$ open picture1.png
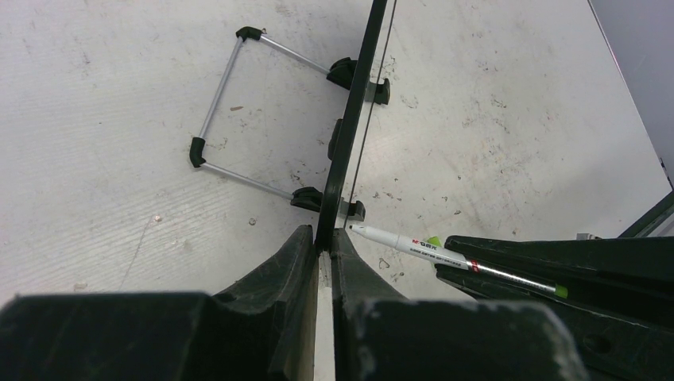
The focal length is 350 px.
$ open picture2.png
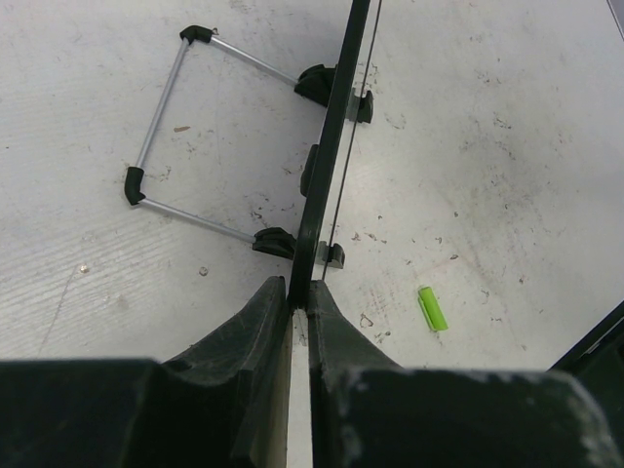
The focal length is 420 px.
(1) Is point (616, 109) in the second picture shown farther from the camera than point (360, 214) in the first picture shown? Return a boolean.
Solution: True
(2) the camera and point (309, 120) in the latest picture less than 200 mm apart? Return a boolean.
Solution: False
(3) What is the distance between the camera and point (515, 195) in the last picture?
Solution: 472 mm
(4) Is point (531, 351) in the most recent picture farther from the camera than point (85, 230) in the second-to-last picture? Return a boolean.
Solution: True
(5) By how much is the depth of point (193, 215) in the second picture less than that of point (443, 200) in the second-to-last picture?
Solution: 99 mm
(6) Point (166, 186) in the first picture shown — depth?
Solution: 289 mm
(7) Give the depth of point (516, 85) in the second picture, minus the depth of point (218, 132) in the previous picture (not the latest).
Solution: 196 mm
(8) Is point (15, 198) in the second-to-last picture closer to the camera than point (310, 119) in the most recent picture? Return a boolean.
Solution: True
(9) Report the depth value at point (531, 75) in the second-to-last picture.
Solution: 526 mm
